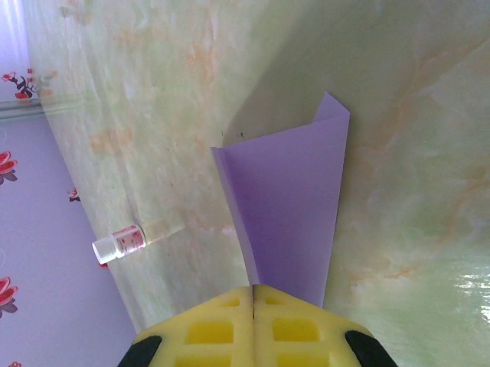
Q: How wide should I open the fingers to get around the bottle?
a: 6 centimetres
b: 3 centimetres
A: b
